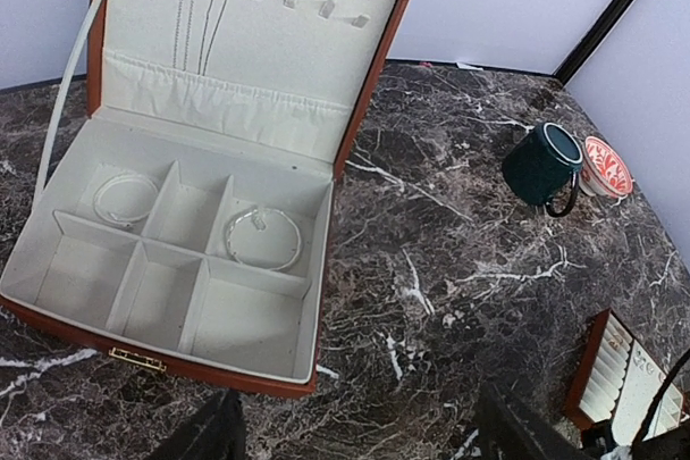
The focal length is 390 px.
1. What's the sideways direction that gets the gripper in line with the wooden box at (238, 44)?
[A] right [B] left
[B]
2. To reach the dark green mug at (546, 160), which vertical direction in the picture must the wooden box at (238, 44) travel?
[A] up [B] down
[B]
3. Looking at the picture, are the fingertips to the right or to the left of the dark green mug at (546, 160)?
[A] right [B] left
[B]
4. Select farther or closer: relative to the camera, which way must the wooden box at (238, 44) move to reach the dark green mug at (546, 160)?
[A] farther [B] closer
[A]
